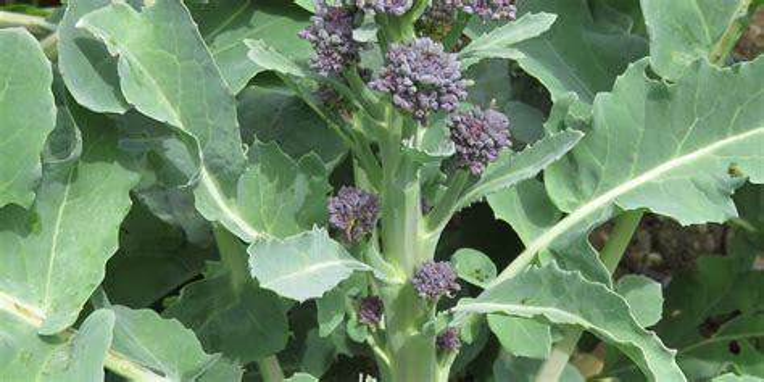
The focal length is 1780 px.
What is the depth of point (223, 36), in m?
1.137
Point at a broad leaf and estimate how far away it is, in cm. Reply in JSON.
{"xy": [232, 316], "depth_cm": 109.1}
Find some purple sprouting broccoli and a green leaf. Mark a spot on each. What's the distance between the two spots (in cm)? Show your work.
Purple sprouting broccoli: pixel (421, 78), depth: about 90.4 cm
Green leaf: pixel (302, 265), depth: about 93.3 cm
Difference across the image: about 11.4 cm
Depth difference = 93.3 - 90.4 = 2.9 cm
Straight-line distance = sqrt(difference across the image^2 + depth difference^2) = sqrt(11.4^2 + 2.9^2) = 11.8 cm
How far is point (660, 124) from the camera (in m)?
1.063
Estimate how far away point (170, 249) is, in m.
1.237
